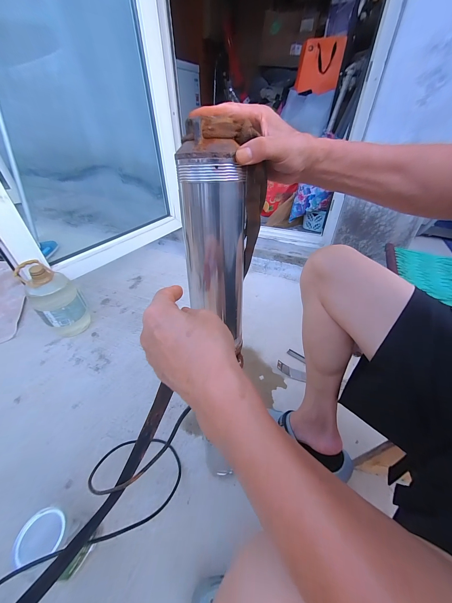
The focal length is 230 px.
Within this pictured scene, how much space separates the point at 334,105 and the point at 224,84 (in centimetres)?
154.3

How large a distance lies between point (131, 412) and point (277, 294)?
2.475 feet

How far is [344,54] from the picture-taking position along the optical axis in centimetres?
138.9

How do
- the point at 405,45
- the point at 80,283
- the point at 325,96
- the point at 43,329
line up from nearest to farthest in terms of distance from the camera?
the point at 405,45 → the point at 43,329 → the point at 80,283 → the point at 325,96

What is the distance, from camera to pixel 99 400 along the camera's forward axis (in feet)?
2.411

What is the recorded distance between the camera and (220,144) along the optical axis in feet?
0.814

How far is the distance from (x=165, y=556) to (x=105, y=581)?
0.120 metres

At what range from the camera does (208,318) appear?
0.654ft

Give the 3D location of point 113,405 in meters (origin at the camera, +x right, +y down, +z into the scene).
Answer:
(-0.355, 0.326, 0.725)

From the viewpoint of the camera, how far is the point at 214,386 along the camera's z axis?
15.2cm

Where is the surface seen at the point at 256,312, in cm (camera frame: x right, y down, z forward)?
(13.5, 4.9, 100.8)

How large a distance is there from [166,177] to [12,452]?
1294mm

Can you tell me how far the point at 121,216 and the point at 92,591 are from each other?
151.1 centimetres

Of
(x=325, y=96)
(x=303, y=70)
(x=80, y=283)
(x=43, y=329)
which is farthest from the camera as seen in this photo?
(x=303, y=70)

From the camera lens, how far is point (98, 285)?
113.8 cm

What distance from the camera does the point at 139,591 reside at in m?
0.472

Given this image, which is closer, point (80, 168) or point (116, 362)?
point (116, 362)

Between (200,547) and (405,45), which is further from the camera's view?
(405,45)

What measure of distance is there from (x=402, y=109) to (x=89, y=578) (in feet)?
4.816

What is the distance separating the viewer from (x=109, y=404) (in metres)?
0.726

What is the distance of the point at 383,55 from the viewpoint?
0.749 metres

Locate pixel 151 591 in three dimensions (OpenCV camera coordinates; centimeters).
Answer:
(-15.4, 60.1, 47.7)

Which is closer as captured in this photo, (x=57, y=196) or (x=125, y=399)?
(x=125, y=399)
